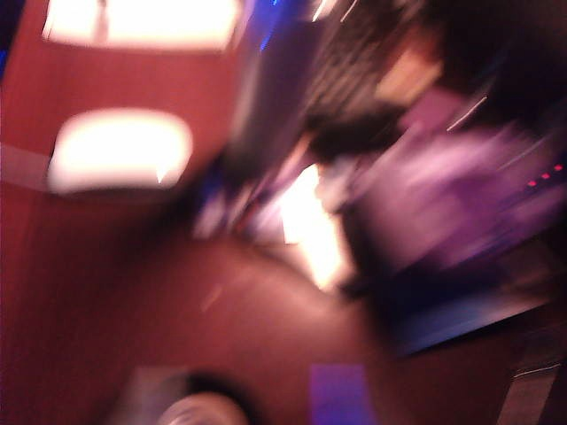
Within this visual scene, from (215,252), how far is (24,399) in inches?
6.53

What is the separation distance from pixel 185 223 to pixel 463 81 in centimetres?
45.0

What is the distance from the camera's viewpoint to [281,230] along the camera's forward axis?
14.79 inches

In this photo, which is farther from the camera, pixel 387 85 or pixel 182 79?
pixel 387 85

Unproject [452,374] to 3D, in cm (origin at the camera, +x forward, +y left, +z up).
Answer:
(33.6, -13.6, -13.6)

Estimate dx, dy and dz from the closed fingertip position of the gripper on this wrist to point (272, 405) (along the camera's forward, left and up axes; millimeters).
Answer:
(196, 3, -103)

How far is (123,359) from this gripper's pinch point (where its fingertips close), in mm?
231

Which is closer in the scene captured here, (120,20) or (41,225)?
(41,225)

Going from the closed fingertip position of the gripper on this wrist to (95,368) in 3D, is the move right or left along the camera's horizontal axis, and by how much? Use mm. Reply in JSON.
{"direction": "left", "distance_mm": 125}

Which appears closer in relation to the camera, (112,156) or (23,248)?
(23,248)

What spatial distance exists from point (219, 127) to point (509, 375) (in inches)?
14.51

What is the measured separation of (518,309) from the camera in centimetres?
37.5

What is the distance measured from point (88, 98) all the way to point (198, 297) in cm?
25.3

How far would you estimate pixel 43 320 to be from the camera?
0.291 meters

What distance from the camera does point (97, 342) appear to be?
0.290m

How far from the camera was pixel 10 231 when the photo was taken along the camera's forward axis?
32.3cm

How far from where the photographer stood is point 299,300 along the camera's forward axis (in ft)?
1.130

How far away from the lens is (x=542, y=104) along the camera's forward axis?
49.9 cm

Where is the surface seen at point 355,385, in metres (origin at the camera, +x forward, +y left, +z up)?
(0.084, -0.014, -0.036)

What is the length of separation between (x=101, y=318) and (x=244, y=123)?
0.644 feet

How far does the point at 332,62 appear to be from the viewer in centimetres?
51.2

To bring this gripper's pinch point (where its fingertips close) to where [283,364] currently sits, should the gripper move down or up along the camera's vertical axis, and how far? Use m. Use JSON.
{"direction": "down", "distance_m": 0.081}

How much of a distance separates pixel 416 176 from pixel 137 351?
9.93 inches

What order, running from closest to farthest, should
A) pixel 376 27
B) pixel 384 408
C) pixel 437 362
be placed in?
pixel 384 408
pixel 437 362
pixel 376 27

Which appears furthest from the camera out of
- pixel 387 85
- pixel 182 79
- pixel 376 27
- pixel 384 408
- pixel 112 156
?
pixel 376 27

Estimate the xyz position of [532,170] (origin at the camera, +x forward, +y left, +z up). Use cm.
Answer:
(45.8, -27.5, 4.6)

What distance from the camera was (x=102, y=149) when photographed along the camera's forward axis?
373 millimetres
